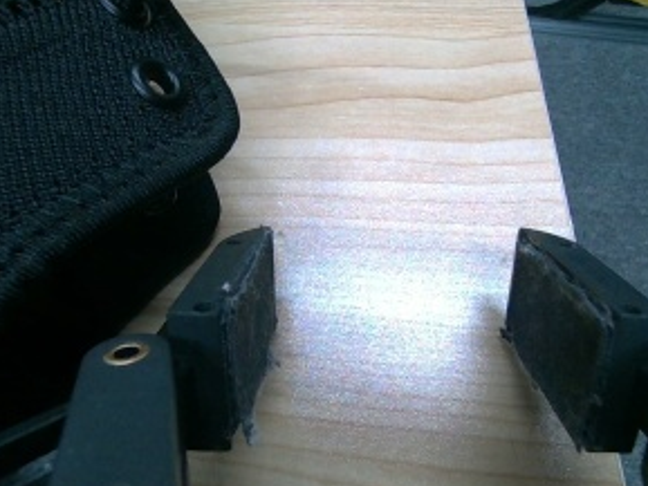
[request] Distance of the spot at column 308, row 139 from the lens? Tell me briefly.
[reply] It's roughly 5.6 in from the lens.
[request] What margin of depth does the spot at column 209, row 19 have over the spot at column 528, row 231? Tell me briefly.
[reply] Approximately 2.9 in.
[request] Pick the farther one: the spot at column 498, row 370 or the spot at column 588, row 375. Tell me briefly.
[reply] The farther one is the spot at column 498, row 370.
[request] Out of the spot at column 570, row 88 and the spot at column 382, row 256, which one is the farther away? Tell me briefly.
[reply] Farther: the spot at column 570, row 88
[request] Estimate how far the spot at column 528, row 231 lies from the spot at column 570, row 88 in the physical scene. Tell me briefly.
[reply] Just about 49.7 in.
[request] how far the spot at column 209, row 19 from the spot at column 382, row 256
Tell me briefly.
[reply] I'd say 4.1 in.
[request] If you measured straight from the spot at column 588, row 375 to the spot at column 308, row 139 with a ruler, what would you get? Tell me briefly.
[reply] 3.9 in or so.
